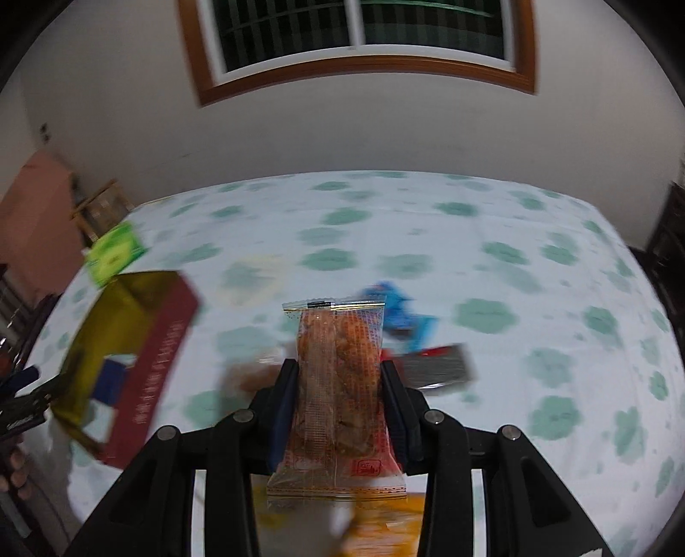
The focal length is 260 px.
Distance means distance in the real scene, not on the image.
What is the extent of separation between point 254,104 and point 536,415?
4.347 ft

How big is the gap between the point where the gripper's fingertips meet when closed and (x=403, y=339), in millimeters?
118

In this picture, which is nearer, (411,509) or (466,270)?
(411,509)

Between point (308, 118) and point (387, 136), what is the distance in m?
0.350

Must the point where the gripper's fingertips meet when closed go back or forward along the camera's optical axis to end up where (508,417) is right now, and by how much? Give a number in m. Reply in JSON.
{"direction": "forward", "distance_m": 0.040}

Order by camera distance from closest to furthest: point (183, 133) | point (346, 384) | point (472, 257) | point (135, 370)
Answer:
point (346, 384)
point (135, 370)
point (472, 257)
point (183, 133)

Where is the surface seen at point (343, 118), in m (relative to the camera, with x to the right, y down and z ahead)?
(0.026, -0.746, 0.927)

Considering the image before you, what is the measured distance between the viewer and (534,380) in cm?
18.5

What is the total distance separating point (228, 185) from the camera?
0.549 metres

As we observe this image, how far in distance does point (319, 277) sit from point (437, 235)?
0.169m

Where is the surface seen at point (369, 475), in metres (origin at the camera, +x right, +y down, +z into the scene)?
(0.012, 0.070, 0.085)

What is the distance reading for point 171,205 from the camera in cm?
54.5

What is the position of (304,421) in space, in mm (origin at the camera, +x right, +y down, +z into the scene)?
(-13, 48, 93)

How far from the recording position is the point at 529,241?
30.7cm

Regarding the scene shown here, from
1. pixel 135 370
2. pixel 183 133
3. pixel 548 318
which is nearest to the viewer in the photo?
pixel 135 370

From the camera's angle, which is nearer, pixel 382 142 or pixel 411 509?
pixel 411 509

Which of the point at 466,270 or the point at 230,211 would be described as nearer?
the point at 466,270

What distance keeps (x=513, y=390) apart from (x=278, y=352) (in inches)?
8.71

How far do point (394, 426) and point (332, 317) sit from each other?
0.056 metres

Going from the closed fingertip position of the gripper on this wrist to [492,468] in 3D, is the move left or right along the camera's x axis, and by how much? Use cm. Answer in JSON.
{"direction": "right", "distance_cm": 4.7}

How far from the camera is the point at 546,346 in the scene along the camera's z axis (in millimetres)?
202

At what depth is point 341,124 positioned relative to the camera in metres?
0.946

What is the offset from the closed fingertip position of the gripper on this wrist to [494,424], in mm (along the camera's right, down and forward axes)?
(128, 68, 40)

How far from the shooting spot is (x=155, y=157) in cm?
110.0

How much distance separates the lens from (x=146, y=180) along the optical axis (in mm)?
1212

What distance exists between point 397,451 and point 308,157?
4.015 feet

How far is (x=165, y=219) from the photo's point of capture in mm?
491
